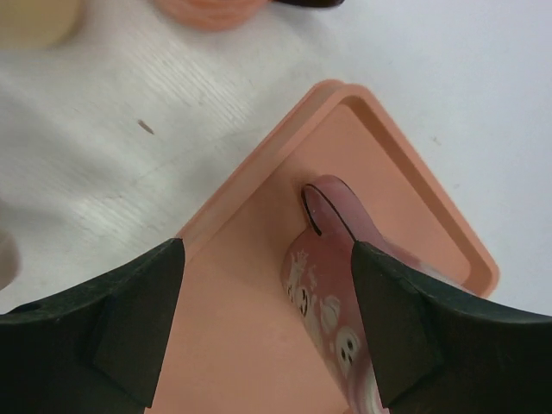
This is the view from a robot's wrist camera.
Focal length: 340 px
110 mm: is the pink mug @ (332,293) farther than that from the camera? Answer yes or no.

yes

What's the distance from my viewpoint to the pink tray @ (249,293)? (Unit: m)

0.263 m

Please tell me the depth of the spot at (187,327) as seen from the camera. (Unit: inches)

10.1 in

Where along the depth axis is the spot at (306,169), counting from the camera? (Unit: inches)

9.7 in

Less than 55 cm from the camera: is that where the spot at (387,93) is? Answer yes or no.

yes

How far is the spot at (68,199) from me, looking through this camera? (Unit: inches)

9.0 in

